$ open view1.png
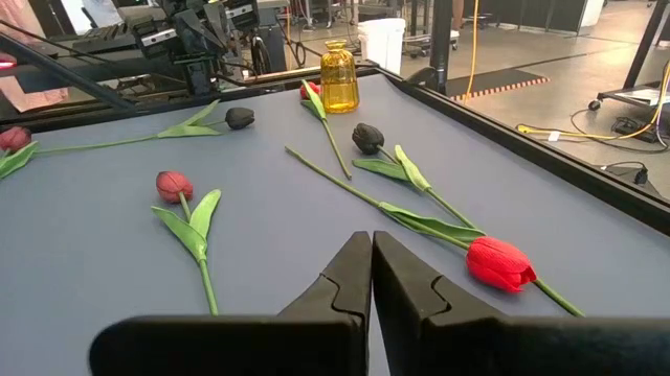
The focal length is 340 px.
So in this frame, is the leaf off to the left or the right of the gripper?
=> left
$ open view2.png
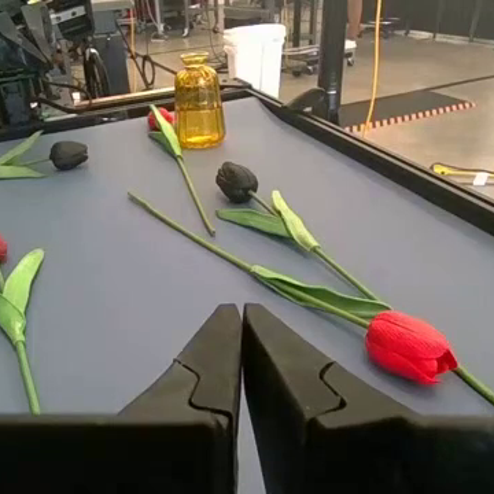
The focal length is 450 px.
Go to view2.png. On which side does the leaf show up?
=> left
